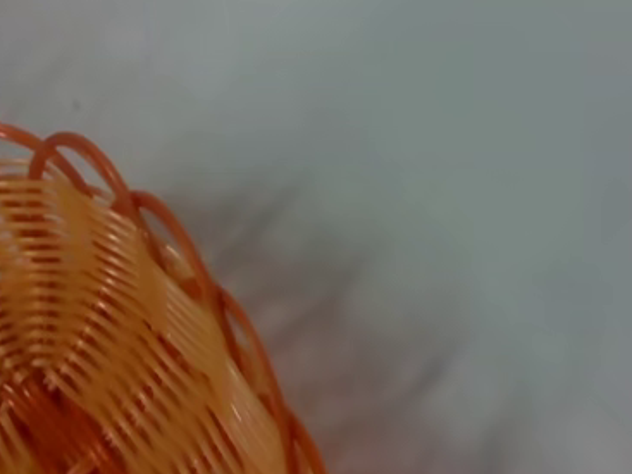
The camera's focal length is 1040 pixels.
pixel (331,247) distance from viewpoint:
25.9 centimeters
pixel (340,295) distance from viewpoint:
25.4 centimeters
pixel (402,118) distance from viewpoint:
26.4 centimeters
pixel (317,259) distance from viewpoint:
25.9 centimeters
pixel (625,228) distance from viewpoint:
23.4 centimeters
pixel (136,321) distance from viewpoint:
25.9 centimeters
